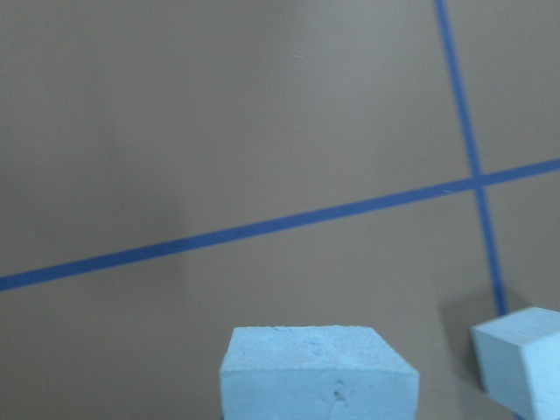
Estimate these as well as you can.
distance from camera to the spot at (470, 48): 0.347 metres
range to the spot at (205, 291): 0.310 metres
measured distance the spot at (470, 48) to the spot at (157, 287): 0.325 metres
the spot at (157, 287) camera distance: 0.305 metres
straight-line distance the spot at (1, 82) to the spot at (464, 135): 0.364 metres
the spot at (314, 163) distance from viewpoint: 0.325 metres
